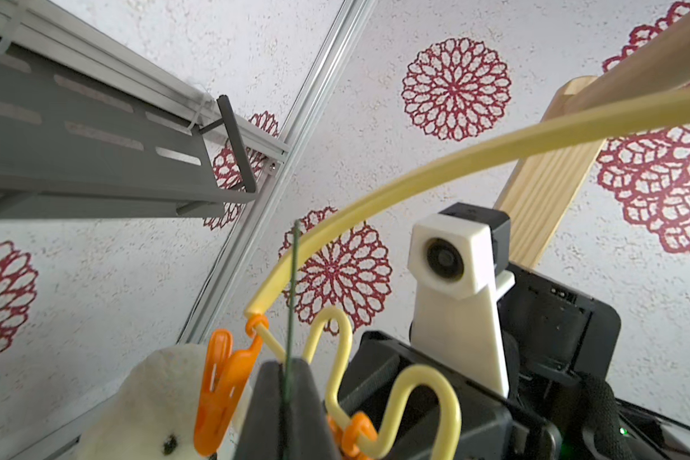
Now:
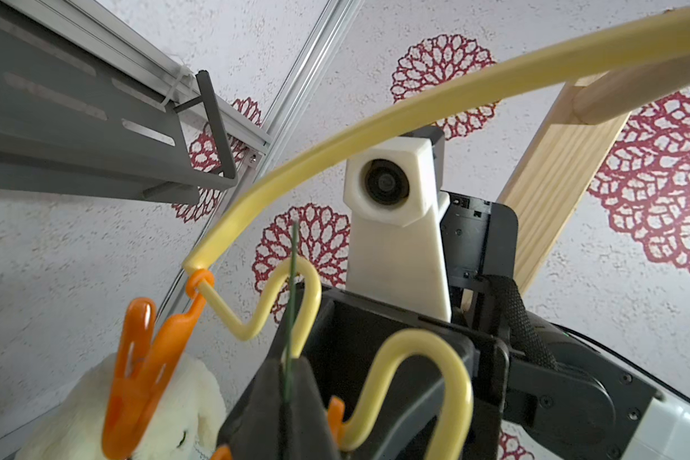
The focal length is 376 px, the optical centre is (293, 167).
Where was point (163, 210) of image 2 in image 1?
[191, 220]
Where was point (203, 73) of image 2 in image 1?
[224, 97]
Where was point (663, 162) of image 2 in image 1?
[677, 153]
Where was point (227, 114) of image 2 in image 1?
[246, 130]
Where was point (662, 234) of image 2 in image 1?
[678, 225]
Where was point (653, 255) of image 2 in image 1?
[669, 246]
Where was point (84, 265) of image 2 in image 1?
[125, 273]
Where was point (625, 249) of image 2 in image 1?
[641, 241]
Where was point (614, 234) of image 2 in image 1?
[629, 227]
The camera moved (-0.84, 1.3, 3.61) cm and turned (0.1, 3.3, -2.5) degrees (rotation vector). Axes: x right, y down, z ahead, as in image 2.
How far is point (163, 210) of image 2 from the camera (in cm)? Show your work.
Match in image 1: (191, 220)
Lens distortion: small
With the camera's turn undone = (191, 220) rotated by (-0.1, -3.3, 2.5) degrees = (165, 217)
Parallax in y = 217 - 210 = 7 px, too small to triangulate
Estimated depth: about 50.4 cm
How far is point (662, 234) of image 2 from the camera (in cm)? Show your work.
Match in image 1: (678, 225)
Lens distortion: small
With the camera's turn undone = (678, 225) rotated by (-0.1, -3.3, 2.5) degrees = (633, 238)
Parallax in x = 633 - 662 = -29 px
Pixels from centre = 633 - 293 = 340 px
Depth = (focal length * move right - pixels from centre * move ahead) / parallax = (376 * (-0.84) - 340 * 3.61) / (-29) = (-315.84 - 1227.4) / (-29) = -1543.24 / (-29) = 53.2 cm
